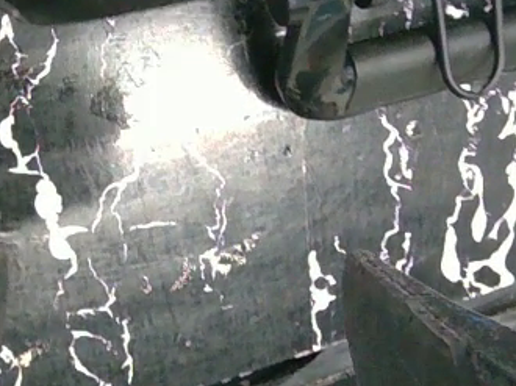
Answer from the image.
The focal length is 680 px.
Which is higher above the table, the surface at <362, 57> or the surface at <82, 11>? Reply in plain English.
Of the surface at <362, 57> and the surface at <82, 11>, the surface at <82, 11> is higher.
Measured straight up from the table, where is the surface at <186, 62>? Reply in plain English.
The surface at <186, 62> is 0 millimetres above the table.
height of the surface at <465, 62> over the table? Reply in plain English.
The surface at <465, 62> is 24 millimetres above the table.
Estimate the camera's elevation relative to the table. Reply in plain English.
The lens's height over the table is 212 millimetres.
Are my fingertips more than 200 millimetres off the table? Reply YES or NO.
NO
